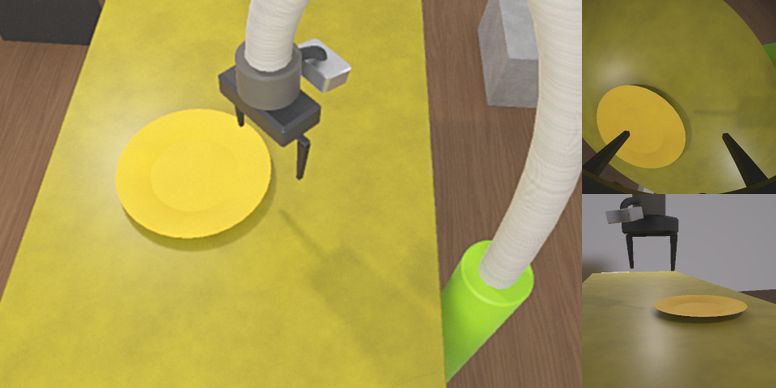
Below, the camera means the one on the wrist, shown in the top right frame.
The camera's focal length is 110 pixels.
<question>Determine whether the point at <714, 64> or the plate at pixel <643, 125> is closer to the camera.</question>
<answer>the point at <714, 64></answer>
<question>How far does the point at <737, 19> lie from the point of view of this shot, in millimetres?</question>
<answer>155 mm</answer>
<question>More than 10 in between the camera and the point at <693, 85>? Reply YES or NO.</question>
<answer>NO</answer>
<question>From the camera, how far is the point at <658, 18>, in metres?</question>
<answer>0.162 m</answer>
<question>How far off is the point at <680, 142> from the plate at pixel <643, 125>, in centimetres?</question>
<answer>8.2 cm</answer>
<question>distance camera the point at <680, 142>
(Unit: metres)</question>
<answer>0.206 m</answer>
